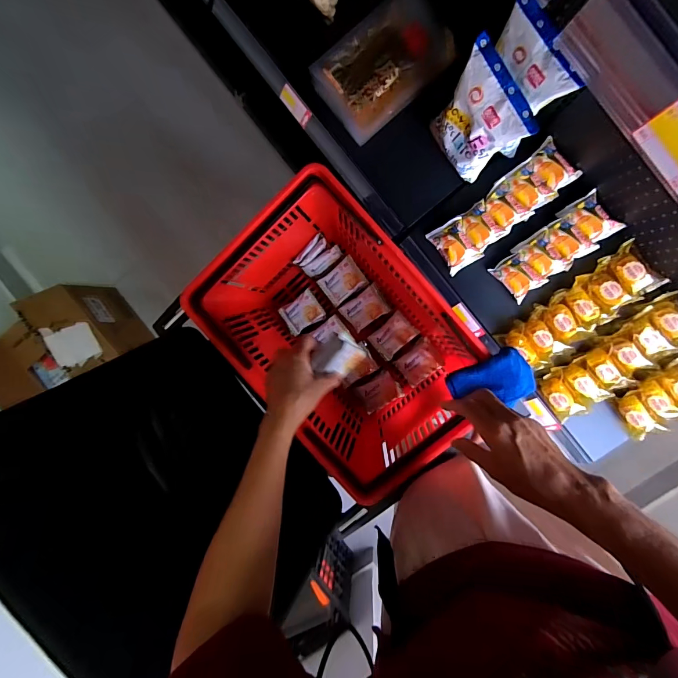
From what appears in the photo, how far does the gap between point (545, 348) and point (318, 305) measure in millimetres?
516

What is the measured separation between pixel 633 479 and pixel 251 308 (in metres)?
1.53

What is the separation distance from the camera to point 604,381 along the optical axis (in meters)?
0.81

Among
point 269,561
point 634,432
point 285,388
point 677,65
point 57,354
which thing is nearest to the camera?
point 677,65

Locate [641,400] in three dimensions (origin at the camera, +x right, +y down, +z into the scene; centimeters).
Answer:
(67.4, 13.8, 80.4)

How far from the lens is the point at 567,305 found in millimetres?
801

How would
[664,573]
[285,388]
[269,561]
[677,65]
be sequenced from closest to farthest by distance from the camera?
1. [677,65]
2. [664,573]
3. [269,561]
4. [285,388]

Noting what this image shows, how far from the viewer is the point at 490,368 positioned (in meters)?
0.57

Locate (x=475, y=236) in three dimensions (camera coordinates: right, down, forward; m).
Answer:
(0.300, -0.226, 0.796)

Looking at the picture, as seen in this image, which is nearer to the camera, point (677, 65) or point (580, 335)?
point (677, 65)

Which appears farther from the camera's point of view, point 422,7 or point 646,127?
point 422,7

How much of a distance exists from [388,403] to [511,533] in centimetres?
38.5

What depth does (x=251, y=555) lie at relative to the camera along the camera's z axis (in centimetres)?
37.1

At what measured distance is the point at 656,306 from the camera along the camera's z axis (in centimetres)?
78.1

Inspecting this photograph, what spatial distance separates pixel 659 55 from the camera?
0.24 metres

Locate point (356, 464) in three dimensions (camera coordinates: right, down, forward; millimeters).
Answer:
(31, 226, 650)

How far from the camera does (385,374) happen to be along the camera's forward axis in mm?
805

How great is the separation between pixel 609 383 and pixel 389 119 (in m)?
0.77

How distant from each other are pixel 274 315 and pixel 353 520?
46.2 centimetres

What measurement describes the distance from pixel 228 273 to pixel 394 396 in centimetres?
43.6

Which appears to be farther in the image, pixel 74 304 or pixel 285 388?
pixel 74 304

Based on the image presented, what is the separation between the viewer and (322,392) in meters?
0.51

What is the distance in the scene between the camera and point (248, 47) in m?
0.82
